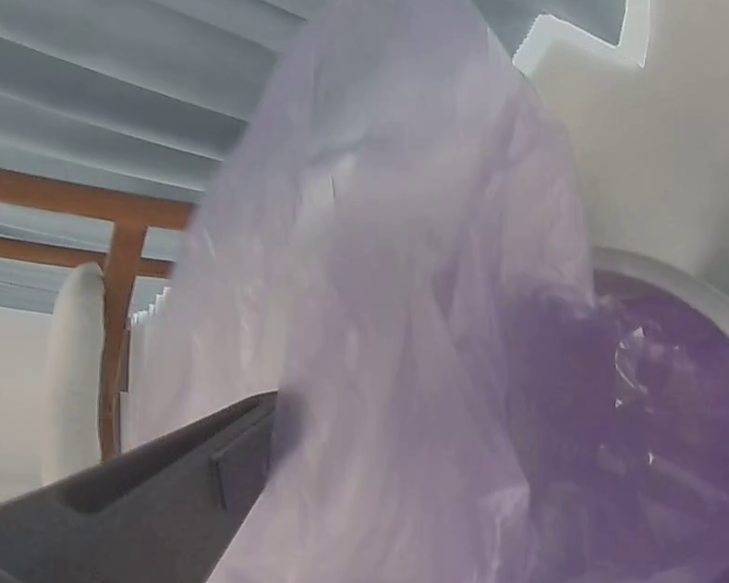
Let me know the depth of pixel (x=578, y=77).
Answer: 455 mm
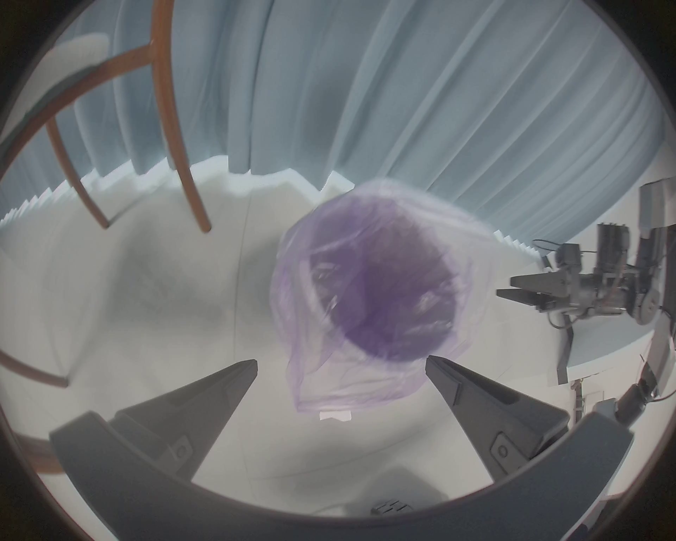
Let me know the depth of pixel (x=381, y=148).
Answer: 460 mm
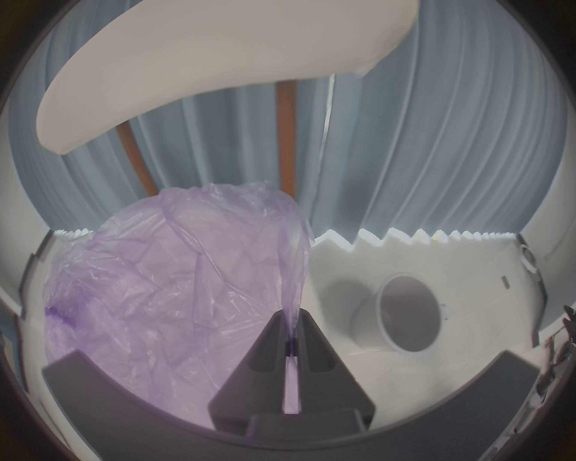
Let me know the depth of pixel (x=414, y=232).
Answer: 693 mm
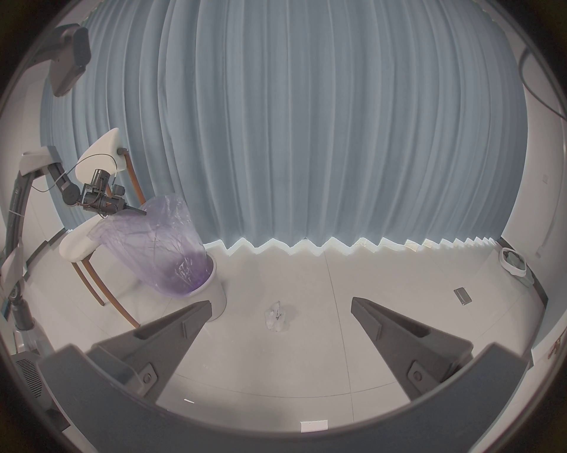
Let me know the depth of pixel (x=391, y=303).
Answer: 554 mm
